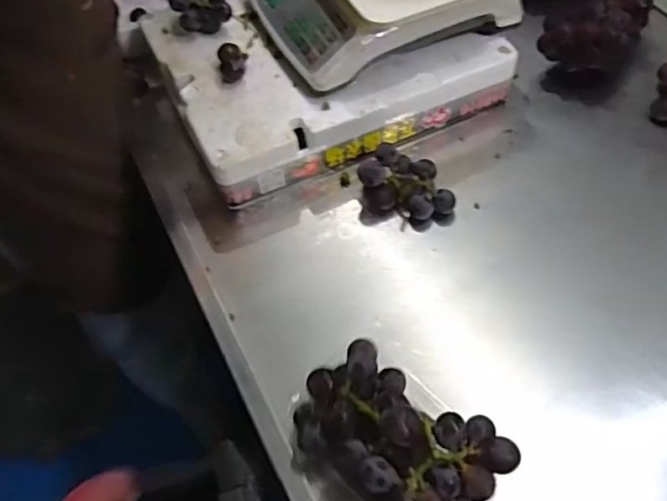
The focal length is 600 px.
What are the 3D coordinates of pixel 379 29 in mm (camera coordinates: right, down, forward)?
(50, -235, 637)

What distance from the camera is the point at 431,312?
26.87 inches

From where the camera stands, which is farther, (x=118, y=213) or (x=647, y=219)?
(x=118, y=213)

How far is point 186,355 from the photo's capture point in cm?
96.4

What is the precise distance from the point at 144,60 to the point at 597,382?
716 millimetres

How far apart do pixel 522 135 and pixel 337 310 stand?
0.338 metres

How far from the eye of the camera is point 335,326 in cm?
66.8

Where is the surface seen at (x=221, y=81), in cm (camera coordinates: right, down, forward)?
(-13.0, -19.7, 71.8)

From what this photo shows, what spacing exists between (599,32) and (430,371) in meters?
0.471

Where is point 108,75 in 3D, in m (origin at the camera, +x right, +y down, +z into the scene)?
(-0.263, -0.206, 0.732)

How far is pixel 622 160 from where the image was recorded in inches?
29.13

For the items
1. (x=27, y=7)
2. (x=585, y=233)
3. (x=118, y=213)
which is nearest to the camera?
(x=27, y=7)

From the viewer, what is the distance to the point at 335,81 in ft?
2.235

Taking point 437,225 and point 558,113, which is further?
point 558,113

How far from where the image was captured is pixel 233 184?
2.210 ft

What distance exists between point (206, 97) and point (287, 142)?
0.114m

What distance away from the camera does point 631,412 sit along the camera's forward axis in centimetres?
60.6

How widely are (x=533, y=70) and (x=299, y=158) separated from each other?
37.8 centimetres

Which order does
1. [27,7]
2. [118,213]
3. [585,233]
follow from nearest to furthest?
[27,7]
[585,233]
[118,213]

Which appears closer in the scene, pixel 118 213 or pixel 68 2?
pixel 68 2

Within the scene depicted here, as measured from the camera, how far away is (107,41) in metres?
0.737

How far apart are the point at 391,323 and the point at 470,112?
301 millimetres

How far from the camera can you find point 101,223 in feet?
2.562
